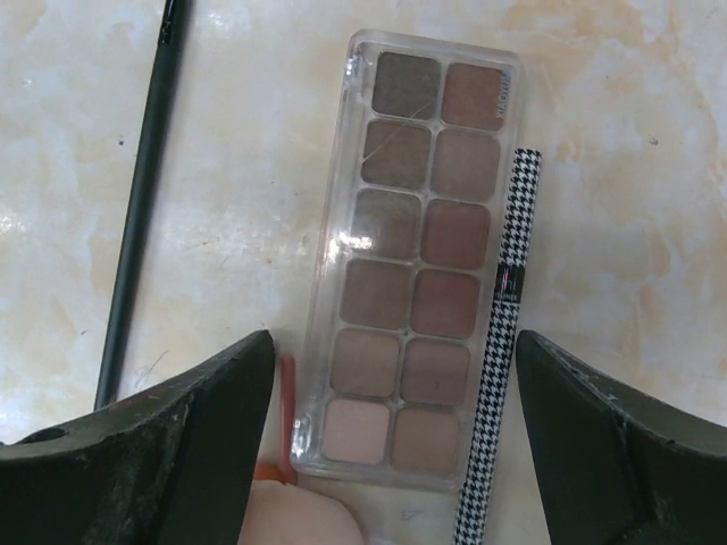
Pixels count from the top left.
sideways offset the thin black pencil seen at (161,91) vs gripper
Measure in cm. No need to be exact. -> Close to 7 centimetres to the left.
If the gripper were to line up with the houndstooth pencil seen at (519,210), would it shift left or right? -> Should be right.
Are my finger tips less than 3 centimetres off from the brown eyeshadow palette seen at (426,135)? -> No.
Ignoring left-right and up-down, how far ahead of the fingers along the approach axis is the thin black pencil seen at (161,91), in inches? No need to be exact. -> About 2 inches along the axis.
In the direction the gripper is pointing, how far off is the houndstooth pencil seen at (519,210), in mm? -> 32 millimetres more.
